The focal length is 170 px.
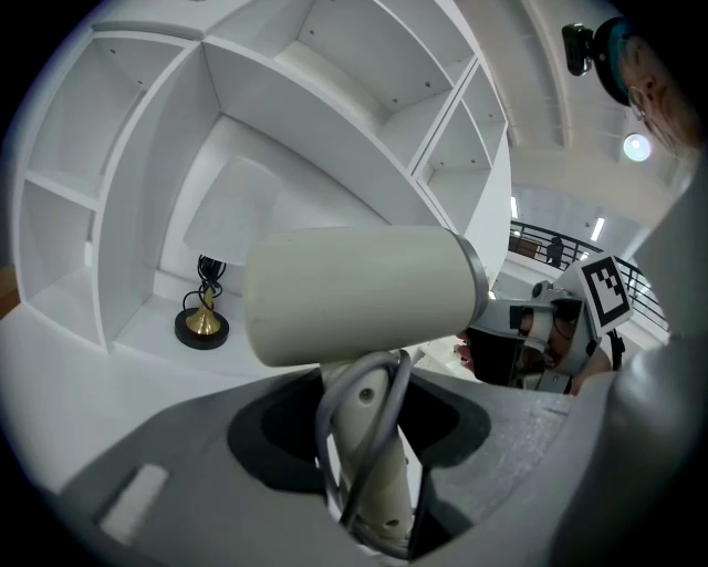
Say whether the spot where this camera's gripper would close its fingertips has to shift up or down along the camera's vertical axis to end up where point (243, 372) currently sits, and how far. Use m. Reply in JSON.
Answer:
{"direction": "down", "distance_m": 0.130}

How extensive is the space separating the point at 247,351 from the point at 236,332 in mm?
70

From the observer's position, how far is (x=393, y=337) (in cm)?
7.2

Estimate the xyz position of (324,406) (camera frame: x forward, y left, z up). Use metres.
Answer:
(0.064, 0.014, -0.053)

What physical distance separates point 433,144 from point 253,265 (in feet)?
1.29

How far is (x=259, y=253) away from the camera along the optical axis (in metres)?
0.07

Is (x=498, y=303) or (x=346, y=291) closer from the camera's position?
(x=346, y=291)

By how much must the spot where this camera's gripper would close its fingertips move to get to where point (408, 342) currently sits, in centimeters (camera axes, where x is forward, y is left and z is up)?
(-3.3, -1.8, 2.6)

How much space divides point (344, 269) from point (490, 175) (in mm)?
650

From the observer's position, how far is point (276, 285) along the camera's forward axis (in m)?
0.06

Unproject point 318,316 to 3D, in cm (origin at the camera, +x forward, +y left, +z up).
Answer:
(6.3, 1.5, -1.1)

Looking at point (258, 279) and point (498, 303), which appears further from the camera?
point (498, 303)

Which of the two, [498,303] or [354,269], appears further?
[498,303]

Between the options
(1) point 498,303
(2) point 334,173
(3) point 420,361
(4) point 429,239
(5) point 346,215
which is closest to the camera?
(4) point 429,239

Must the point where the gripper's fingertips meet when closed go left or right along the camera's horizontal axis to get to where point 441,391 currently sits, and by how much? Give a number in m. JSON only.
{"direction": "right", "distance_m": 0.026}

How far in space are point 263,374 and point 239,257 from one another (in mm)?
259

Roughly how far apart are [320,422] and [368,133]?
0.32 metres

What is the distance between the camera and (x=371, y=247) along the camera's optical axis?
7.1 centimetres

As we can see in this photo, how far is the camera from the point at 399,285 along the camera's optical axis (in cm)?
6.8

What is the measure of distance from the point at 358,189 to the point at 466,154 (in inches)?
15.25

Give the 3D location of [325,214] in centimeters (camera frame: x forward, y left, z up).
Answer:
(46.0, 8.8, 21.4)

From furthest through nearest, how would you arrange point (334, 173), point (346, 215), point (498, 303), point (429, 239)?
point (346, 215) → point (334, 173) → point (498, 303) → point (429, 239)

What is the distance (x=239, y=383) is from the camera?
270 millimetres

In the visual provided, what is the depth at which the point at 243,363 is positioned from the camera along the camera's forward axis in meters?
0.31

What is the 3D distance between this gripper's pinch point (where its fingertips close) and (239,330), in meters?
0.43

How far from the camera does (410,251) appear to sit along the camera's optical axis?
7.2 centimetres

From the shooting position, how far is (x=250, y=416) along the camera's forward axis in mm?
39
